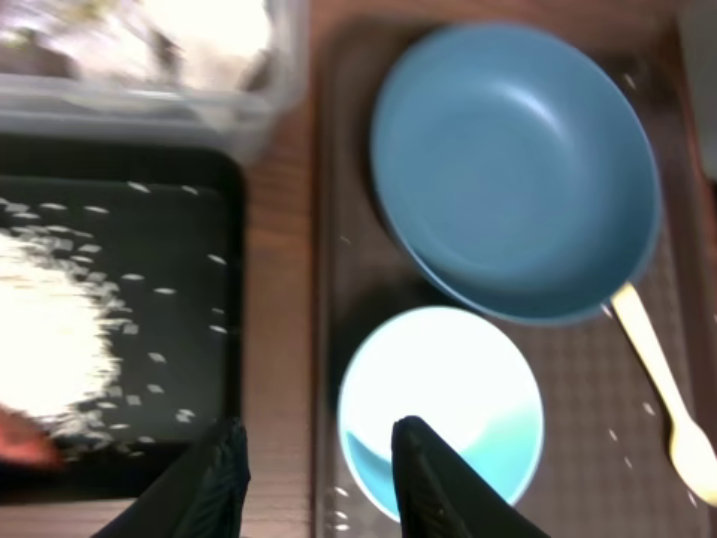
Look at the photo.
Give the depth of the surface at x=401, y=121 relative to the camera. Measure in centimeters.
34.0 centimetres

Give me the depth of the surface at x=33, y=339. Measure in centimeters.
25.8 centimetres

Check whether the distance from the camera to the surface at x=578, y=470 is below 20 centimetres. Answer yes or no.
no

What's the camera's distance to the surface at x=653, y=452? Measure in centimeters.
35.8 centimetres

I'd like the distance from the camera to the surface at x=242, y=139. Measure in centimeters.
27.4 centimetres

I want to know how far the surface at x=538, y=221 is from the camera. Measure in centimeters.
36.8 centimetres

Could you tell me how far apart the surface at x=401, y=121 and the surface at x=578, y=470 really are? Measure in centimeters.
26.6 centimetres

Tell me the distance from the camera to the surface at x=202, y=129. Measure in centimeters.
25.3 centimetres

